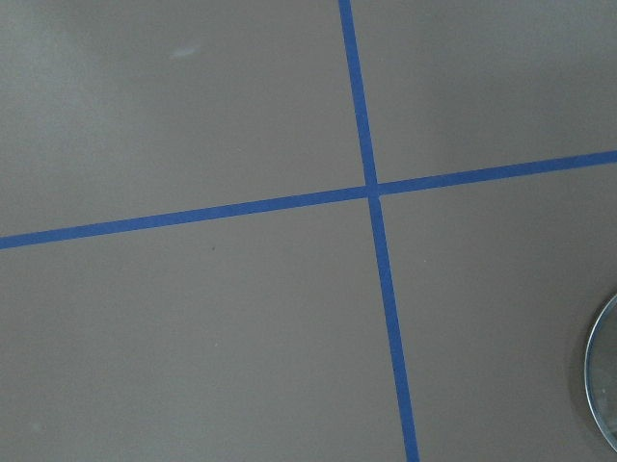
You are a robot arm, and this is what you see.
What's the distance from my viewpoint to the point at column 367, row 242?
Its depth is about 37.4 cm.
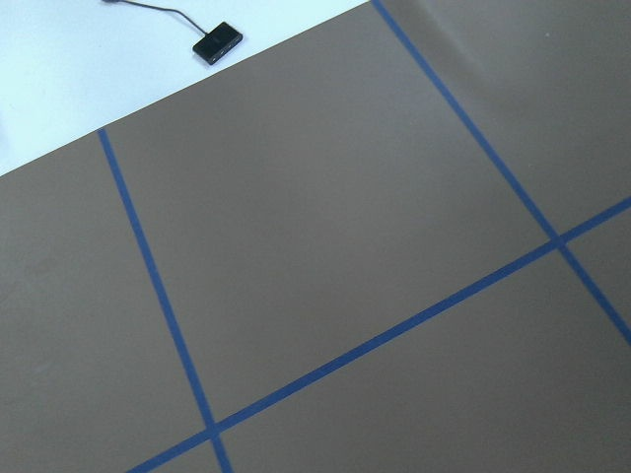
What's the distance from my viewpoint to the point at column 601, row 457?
Its depth is about 41.5 cm.
